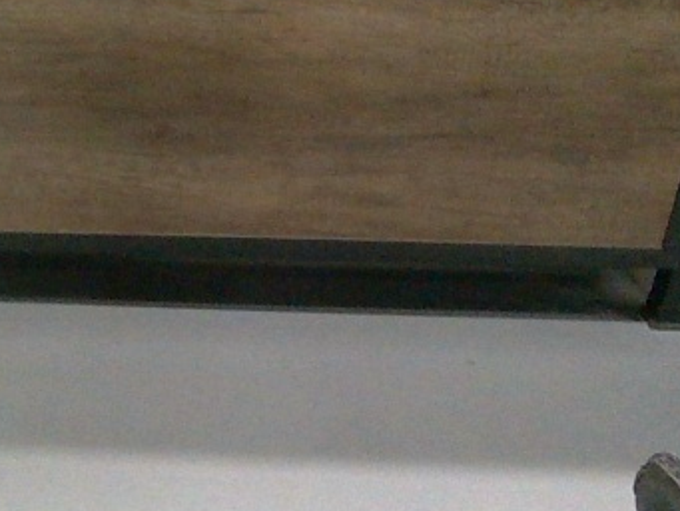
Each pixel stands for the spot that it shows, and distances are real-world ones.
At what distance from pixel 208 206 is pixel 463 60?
0.356 m

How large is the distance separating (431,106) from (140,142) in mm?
356

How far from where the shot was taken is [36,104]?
0.948 m

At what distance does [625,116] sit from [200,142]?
1.658ft

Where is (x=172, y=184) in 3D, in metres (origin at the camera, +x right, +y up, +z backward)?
(-0.215, 0.091, -1.009)

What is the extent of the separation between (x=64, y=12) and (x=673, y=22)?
68.5 centimetres

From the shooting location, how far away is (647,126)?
1008 mm

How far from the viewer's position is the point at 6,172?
3.248 feet

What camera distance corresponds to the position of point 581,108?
992 millimetres

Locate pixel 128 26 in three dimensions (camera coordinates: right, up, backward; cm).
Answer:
(-24.5, 26.5, -91.1)

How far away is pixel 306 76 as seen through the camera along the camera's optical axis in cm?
95.1

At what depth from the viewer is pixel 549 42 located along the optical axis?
0.954m

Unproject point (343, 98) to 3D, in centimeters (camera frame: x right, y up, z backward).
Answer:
(0.2, 18.5, -96.7)

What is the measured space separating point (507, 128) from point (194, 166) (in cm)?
38.3

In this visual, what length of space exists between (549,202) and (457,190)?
0.116 metres

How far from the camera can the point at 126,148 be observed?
3.225 feet

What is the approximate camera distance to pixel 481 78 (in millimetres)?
967

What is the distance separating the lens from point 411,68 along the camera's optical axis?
3.137 ft
